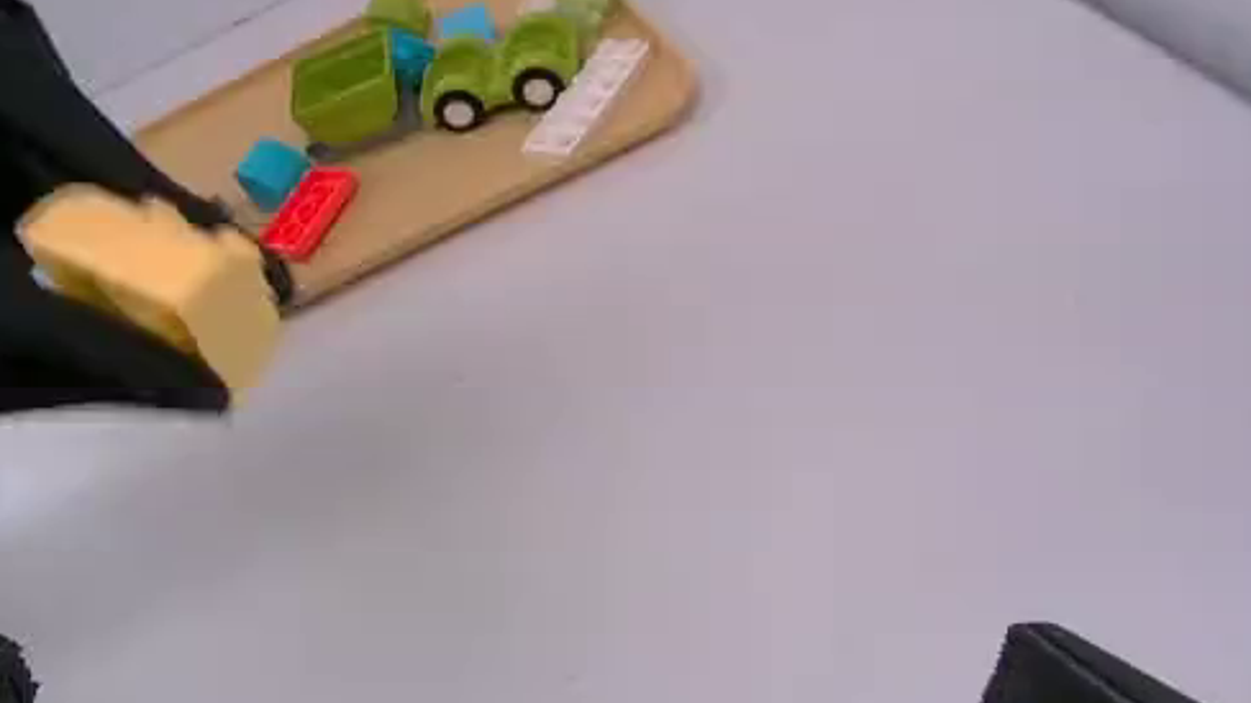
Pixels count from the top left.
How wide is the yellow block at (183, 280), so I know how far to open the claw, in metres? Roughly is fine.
Approx. 0.02 m
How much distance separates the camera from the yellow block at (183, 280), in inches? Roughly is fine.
Approx. 7 in
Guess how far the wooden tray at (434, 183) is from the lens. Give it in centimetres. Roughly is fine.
Approx. 57 cm
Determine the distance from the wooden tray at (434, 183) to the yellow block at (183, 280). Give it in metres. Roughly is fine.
Approx. 0.40 m
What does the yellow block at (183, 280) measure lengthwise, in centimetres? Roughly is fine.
Approx. 5 cm
